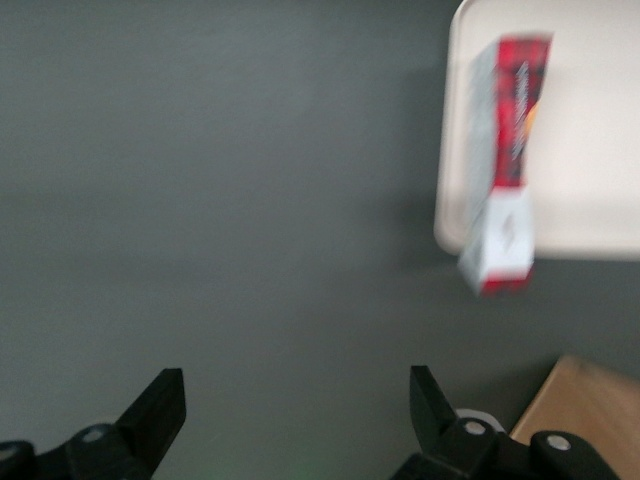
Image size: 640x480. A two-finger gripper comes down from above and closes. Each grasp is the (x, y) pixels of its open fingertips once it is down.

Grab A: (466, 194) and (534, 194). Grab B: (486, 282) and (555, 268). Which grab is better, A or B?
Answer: A

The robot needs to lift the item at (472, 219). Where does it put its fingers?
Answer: [[463, 170], [537, 165]]

